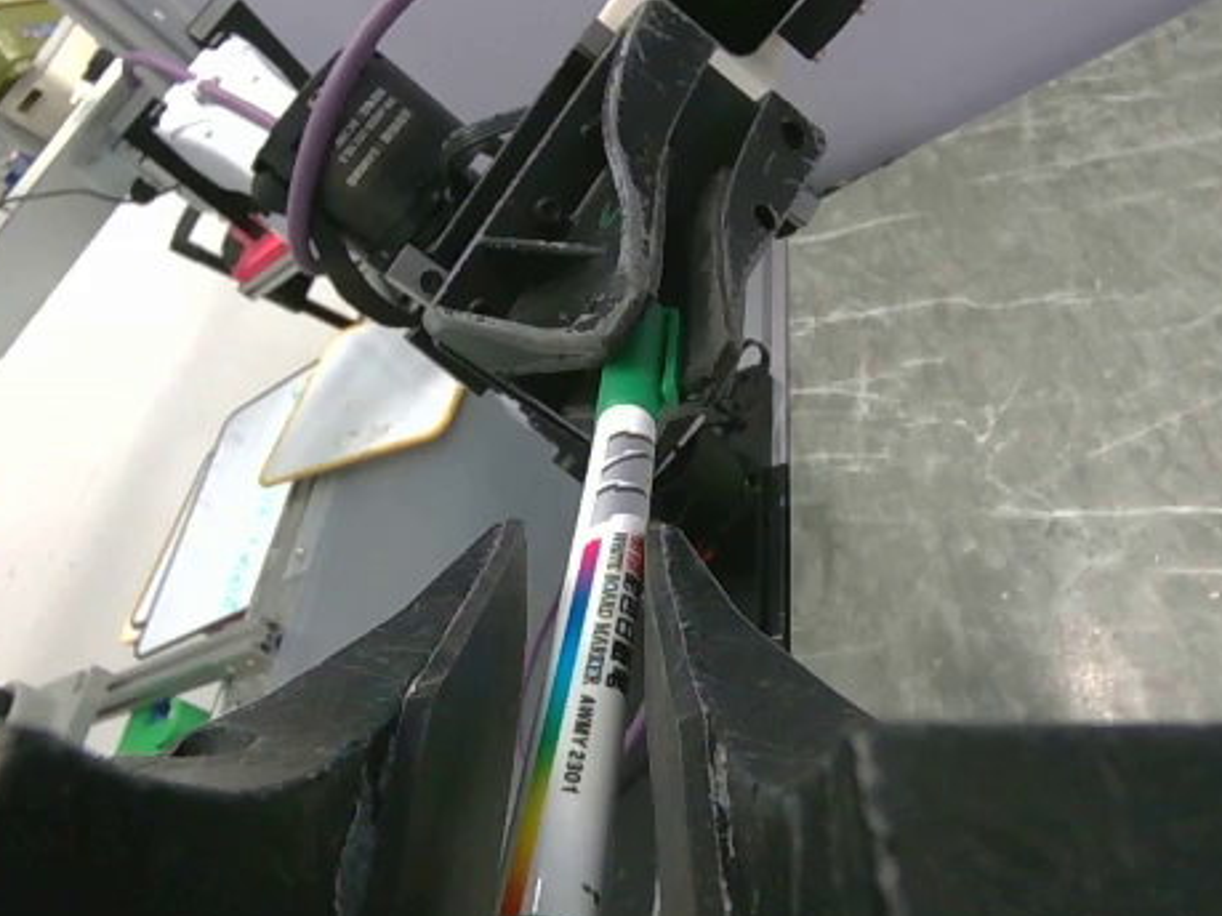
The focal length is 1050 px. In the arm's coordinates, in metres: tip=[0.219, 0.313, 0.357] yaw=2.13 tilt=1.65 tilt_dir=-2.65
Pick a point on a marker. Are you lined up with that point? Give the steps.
Marker: pixel (608, 555)
Going straight down, the gripper lands: below the image
Offset right in the image ≈ 0.009 m
Offset up in the image ≈ -0.009 m, ignoring height (the point only appears above the landing spot because of the viewpoint)
Image right, in the arm's axes = (cos(yaw), sin(yaw)) = (cos(2.13), sin(2.13)) = (-0.531, 0.848)
Image up, in the arm's axes = (-sin(yaw), cos(yaw)) = (-0.848, -0.531)
Move = offset right · image right + offset up · image up = 0.009 · (-0.531, 0.848) + (-0.009) · (-0.848, -0.531) = (0.003, 0.012) m
Goal = tip + move = (0.219, 0.313) + (0.003, 0.012) = (0.222, 0.325) m
Distance to move = √(0.003² + 0.012²) = 0.012 m
Lined up (within 0.02 m)? 0.012 < 0.02, so yes
